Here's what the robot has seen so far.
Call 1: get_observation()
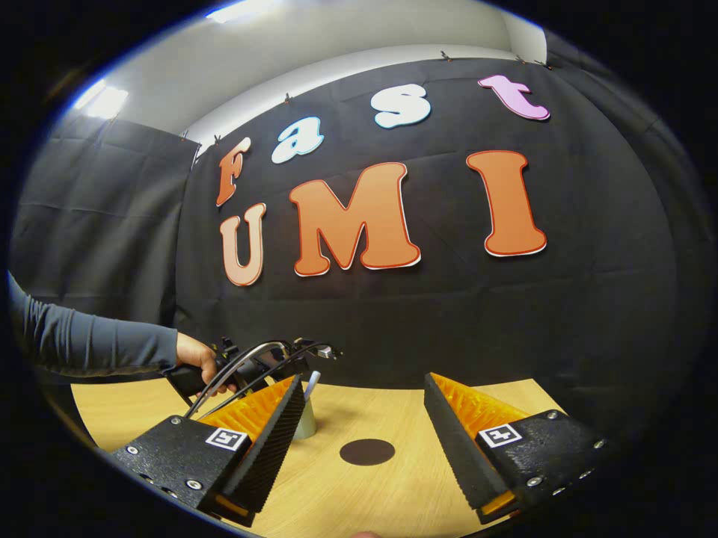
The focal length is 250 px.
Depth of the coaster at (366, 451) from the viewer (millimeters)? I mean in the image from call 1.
About 272 mm from the camera.
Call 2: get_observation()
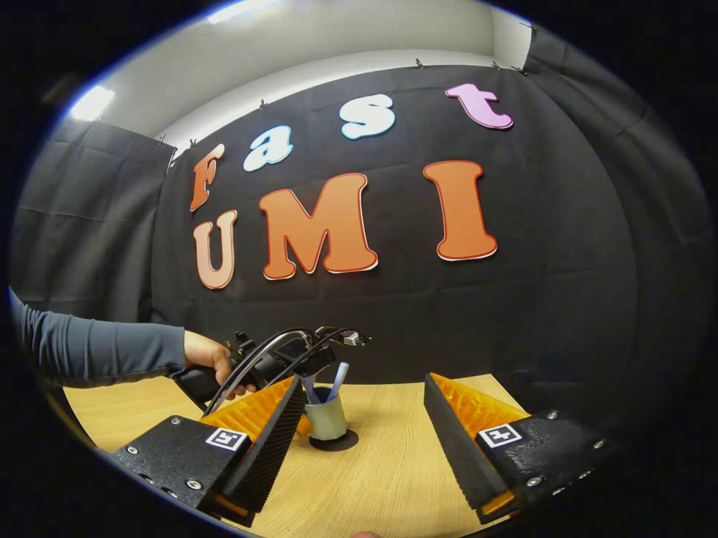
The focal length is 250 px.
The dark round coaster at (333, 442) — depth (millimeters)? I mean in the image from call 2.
Roughly 303 mm.
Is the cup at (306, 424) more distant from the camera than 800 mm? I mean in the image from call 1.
No.
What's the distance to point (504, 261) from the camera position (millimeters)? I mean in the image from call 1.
The depth is 432 mm.
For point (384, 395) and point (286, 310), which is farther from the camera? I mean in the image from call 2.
Point (286, 310), it's more distant.
